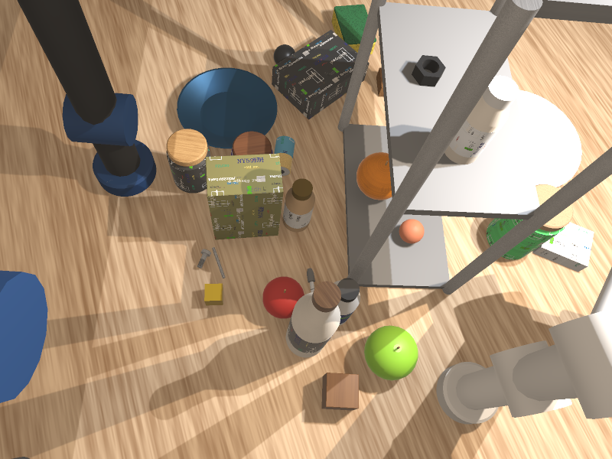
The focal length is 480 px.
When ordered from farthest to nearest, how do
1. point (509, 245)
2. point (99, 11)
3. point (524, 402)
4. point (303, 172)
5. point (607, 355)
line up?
point (99, 11)
point (303, 172)
point (509, 245)
point (524, 402)
point (607, 355)

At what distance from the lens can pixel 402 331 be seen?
0.68 m

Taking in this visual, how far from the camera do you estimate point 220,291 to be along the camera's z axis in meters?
0.72

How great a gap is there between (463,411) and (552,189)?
1.149 ft

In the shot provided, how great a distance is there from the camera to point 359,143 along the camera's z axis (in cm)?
86.3

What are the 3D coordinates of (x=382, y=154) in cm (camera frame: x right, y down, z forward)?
(12.4, -12.0, 77.7)

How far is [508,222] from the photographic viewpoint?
0.75m

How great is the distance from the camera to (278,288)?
2.280ft

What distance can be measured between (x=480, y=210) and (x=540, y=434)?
398 millimetres

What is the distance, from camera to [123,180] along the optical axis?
0.76 m

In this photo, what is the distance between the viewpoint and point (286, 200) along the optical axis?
28.65 inches

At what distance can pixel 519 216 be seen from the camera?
1.734ft

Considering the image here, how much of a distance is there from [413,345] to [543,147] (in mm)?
495

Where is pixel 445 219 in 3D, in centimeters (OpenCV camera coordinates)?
(24.0, -1.6, 83.2)

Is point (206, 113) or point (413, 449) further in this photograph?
point (206, 113)

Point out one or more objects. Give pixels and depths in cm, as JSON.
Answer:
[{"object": "plate", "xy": [226, 105], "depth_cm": 87.7}, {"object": "cube", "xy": [340, 391], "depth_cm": 65.8}, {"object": "nut", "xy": [431, 66], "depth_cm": 58.8}, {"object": "battery", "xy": [285, 153], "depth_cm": 81.5}]

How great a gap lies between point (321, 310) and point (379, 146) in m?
0.43

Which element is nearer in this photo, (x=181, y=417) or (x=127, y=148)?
(x=181, y=417)
